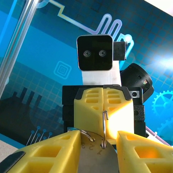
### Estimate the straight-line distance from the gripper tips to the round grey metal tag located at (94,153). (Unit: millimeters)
10 mm

